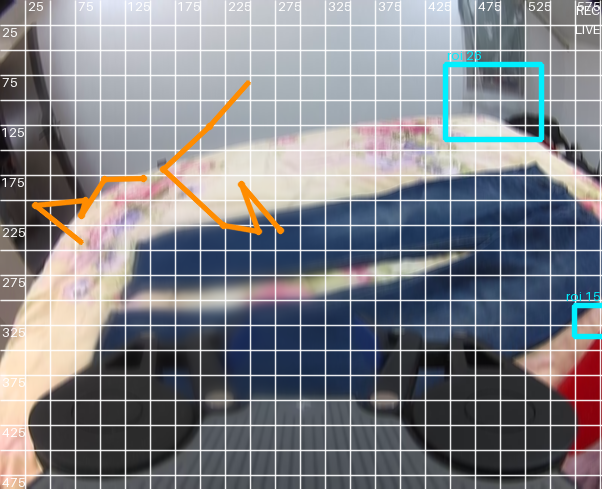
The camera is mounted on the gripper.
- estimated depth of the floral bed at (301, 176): 68.1 cm
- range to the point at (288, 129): 192.9 cm
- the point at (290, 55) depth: 159.5 cm
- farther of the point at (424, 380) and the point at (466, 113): the point at (466, 113)
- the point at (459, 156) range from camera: 67.1 cm
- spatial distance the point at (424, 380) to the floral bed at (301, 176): 55.0 cm
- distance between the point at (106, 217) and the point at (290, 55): 163.3 cm
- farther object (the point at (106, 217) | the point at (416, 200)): the point at (106, 217)
